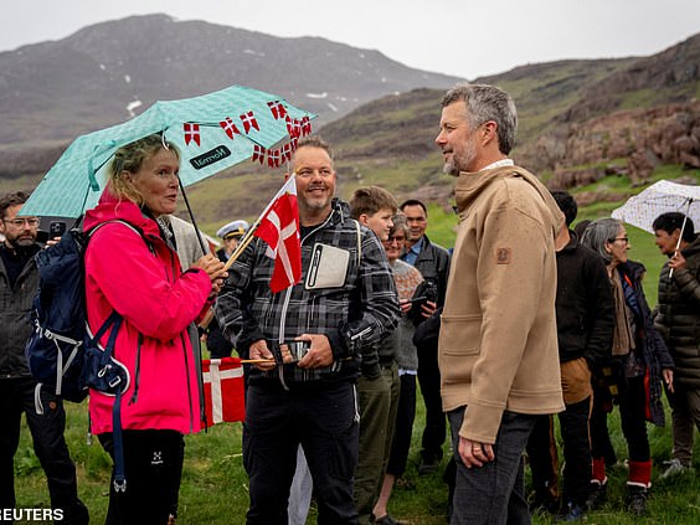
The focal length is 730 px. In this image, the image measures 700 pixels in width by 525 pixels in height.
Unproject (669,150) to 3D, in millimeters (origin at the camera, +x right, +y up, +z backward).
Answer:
(17194, 6012, -39518)

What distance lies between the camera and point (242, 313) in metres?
4.22

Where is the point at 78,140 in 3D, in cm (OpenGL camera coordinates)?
(-142, 64, -378)

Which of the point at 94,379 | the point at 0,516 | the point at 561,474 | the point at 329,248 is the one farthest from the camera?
the point at 561,474

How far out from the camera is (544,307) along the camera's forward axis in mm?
3160

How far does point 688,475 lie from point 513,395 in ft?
13.9

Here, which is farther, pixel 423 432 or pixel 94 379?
pixel 423 432

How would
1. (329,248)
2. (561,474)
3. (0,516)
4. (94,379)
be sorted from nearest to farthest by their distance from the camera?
(94,379) < (329,248) < (0,516) < (561,474)

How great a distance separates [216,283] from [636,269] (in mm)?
4125

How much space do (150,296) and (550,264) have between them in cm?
177

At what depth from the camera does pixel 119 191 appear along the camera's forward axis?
3.44 meters

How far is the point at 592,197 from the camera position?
35.0m

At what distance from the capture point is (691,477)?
6.41 meters

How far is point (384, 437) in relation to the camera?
5264 mm

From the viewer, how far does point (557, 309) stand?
561cm

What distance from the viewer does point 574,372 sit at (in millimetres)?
5508

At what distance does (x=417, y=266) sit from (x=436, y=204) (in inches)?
1606

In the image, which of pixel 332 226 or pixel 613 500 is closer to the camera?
pixel 332 226

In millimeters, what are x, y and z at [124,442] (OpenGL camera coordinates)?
(-1043, -833, -3348)

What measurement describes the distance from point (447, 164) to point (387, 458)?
2.88 meters

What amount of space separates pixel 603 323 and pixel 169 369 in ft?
11.6

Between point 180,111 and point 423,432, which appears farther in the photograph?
point 423,432

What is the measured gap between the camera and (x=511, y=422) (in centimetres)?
313
